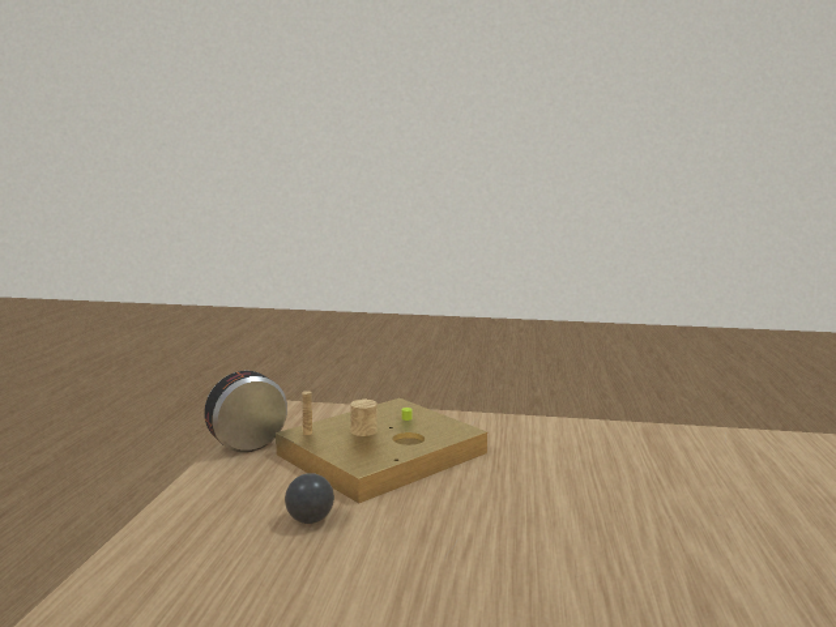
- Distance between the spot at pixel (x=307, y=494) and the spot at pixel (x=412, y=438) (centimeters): 18.5 cm
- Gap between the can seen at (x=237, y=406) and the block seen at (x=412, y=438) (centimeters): 1.5 cm
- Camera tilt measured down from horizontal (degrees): 12°
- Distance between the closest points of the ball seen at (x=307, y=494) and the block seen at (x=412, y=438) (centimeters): 3.0 cm
